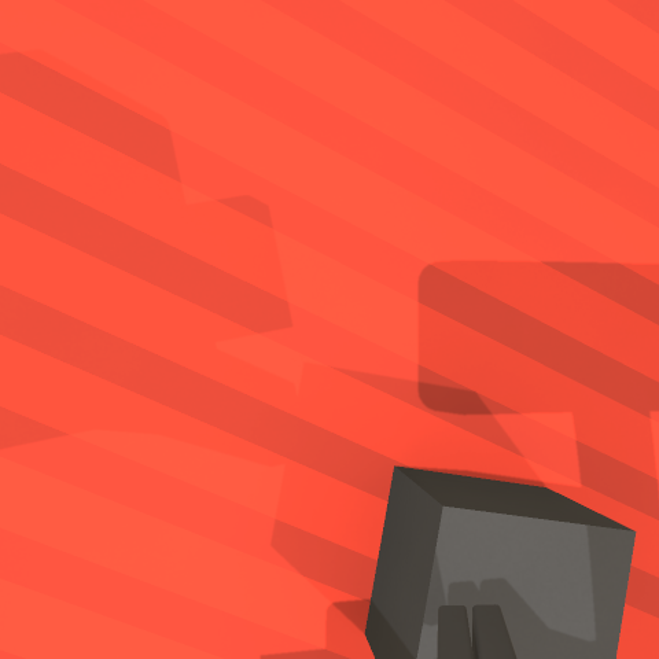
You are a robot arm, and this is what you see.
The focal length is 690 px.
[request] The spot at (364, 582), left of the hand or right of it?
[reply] left
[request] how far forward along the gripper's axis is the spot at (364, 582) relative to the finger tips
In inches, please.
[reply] 1.7 in
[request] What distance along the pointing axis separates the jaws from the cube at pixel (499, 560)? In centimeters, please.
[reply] 1.5 cm
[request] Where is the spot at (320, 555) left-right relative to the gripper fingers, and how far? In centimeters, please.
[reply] left by 2.9 cm
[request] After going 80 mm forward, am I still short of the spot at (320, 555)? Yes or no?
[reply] no
